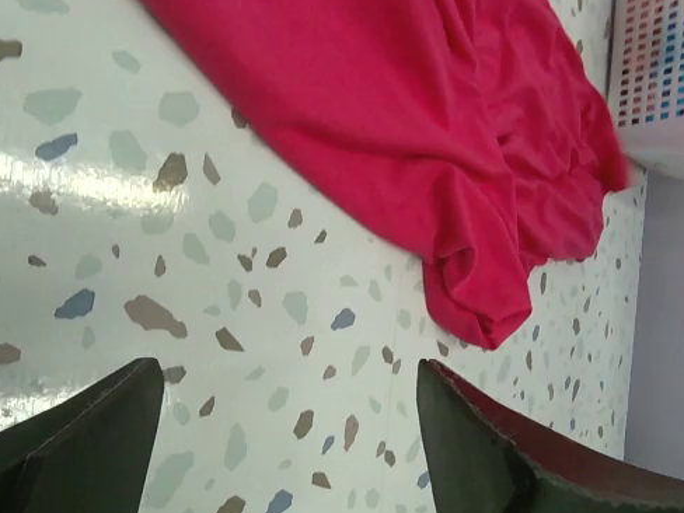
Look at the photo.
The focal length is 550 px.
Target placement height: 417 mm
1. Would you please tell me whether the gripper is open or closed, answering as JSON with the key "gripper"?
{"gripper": "open"}
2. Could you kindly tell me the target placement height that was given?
The target placement height given is 417 mm.
3. Along the viewing direction, how far away is the surface at (x=592, y=145)?
approximately 523 mm
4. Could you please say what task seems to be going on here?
The gripper seems to be handling a piece of fabric, perhaps to pick it up or fold it.
5. Determine whether the surface at (x=557, y=443) is positioned farther from the camera than the surface at (x=268, y=269).
no
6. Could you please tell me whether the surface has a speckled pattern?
Yes, the surface is covered in scattered speckles.
7. In terms of distance to the camera, which is greater: the white slatted plastic basket at (x=673, y=65) or the surface at (x=7, y=503)?
the white slatted plastic basket at (x=673, y=65)
8. Distance, the surface at (x=592, y=145) to the white slatted plastic basket at (x=673, y=65)?
approximately 107 mm
